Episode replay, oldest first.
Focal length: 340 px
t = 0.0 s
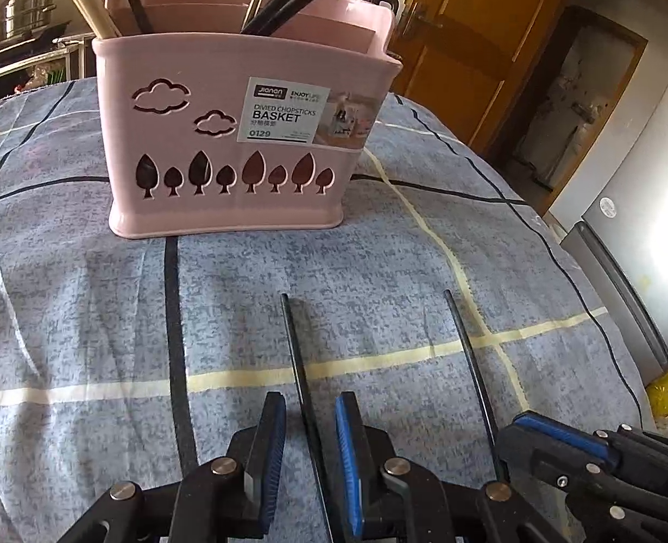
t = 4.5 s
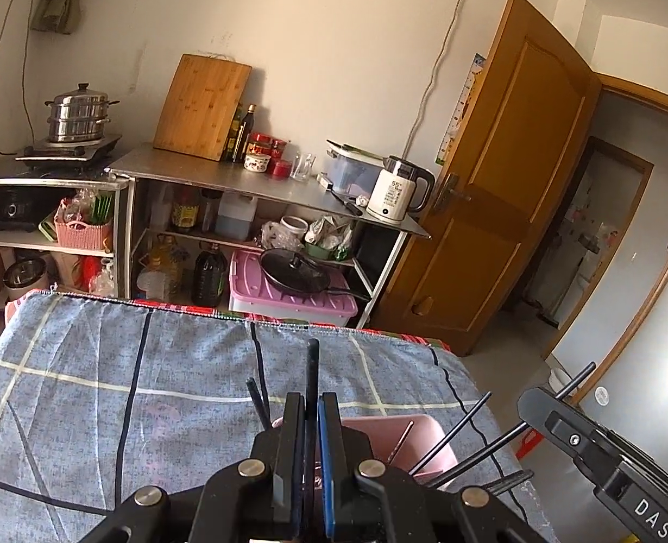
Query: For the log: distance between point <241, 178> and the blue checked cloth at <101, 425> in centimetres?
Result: As the crow flies, point <241, 178> to the blue checked cloth at <101, 425> is 104 cm.
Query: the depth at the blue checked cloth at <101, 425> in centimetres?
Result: The distance between the camera and the blue checked cloth at <101, 425> comes out to 26 cm.
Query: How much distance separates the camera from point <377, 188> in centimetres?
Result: Seen from the camera, point <377, 188> lies at a depth of 125 cm.
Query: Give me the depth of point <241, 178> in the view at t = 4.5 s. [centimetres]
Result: Relative to the camera, point <241, 178> in the view at t = 4.5 s sits at a depth of 117 cm.
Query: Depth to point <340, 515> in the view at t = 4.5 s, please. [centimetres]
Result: From where the picture was taken, point <340, 515> in the view at t = 4.5 s is about 6 cm away.
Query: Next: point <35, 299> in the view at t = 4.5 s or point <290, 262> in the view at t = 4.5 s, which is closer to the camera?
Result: Of point <35, 299> in the view at t = 4.5 s and point <290, 262> in the view at t = 4.5 s, nearest the camera position is point <35, 299> in the view at t = 4.5 s.
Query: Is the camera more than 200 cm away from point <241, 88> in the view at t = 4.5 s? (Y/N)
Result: N
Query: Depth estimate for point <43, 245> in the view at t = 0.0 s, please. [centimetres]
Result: Point <43, 245> in the view at t = 0.0 s sits 13 cm from the camera.
